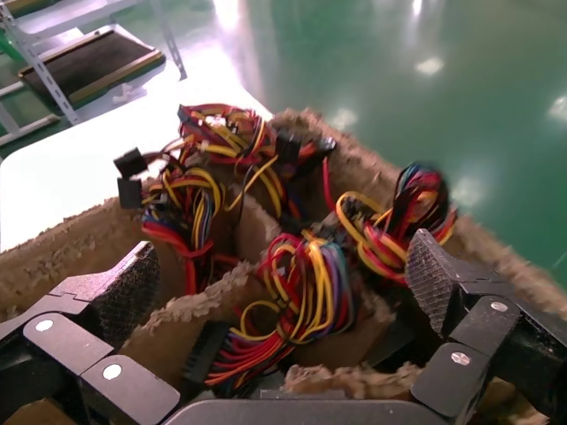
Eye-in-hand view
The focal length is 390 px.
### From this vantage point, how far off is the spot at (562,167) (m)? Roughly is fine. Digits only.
1.47

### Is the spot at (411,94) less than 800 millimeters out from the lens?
no

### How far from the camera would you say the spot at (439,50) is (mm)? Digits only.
2131

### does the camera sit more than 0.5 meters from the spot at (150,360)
no

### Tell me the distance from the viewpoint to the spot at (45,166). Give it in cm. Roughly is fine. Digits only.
79

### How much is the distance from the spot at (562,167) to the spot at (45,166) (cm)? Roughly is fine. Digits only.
167

